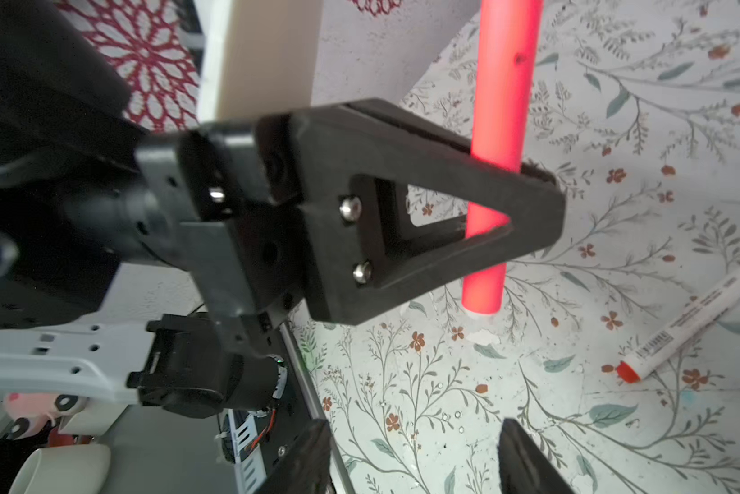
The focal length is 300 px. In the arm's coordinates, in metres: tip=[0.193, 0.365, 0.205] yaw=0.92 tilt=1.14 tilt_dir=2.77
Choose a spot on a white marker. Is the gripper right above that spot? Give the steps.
White marker: pixel (707, 309)
Going straight down, the gripper lands at: (538, 459)
Offset right in the picture ≈ 0.132 m
Offset up in the picture ≈ 0.077 m
Picture right, in the arm's axes = (cos(yaw), sin(yaw)) = (cos(0.92), sin(0.92)) = (0.606, 0.796)
Picture up, in the arm's axes = (-sin(yaw), cos(yaw)) = (-0.796, 0.606)
Move = offset right × picture right + offset up × picture up = 0.132 × (0.606, 0.796) + 0.077 × (-0.796, 0.606) = (0.019, 0.152) m
New position = tip + move = (0.193, 0.365) + (0.019, 0.152) = (0.212, 0.517) m
Length of the move = √(0.019² + 0.152²) = 0.153 m
Lined up (within 0.02 m)? 0.153 ≥ 0.02, so no
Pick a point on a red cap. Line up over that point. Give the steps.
Red cap: pixel (626, 373)
Going straight down, the gripper lands at: (538, 459)
Offset right in the picture ≈ 0.075 m
Offset up in the picture ≈ 0.048 m
Picture right, in the arm's axes = (cos(yaw), sin(yaw)) = (cos(0.92), sin(0.92)) = (0.606, 0.796)
Picture up, in the arm's axes = (-sin(yaw), cos(yaw)) = (-0.796, 0.606)
Move = offset right × picture right + offset up × picture up = 0.075 × (0.606, 0.796) + 0.048 × (-0.796, 0.606) = (0.007, 0.089) m
New position = tip + move = (0.193, 0.365) + (0.007, 0.089) = (0.200, 0.454) m
Length of the move = √(0.007² + 0.089²) = 0.089 m
Lined up before the move (within 0.02 m)? 0.089 ≥ 0.02, so no
